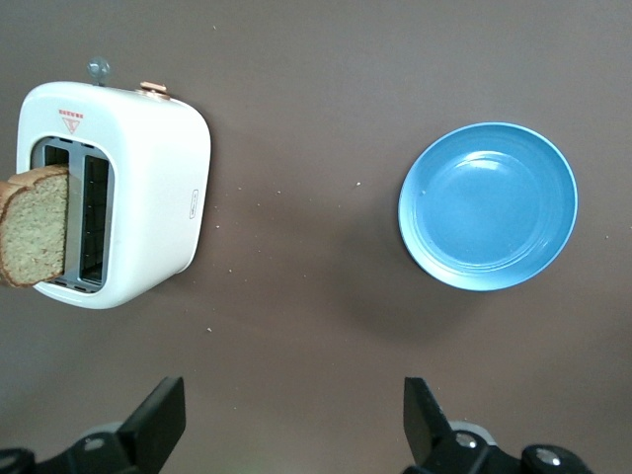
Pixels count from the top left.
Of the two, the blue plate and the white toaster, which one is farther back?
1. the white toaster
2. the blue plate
2
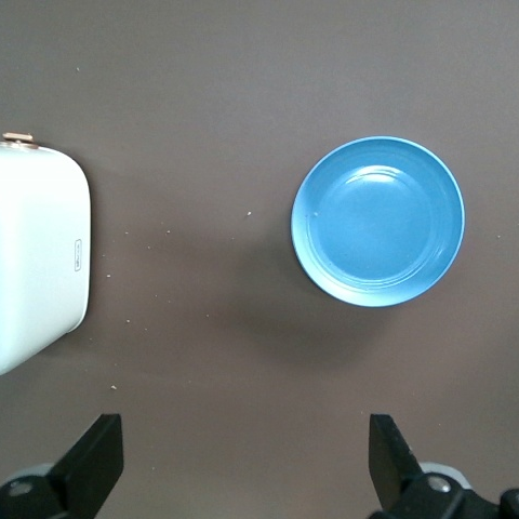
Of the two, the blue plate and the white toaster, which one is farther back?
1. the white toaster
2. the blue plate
2
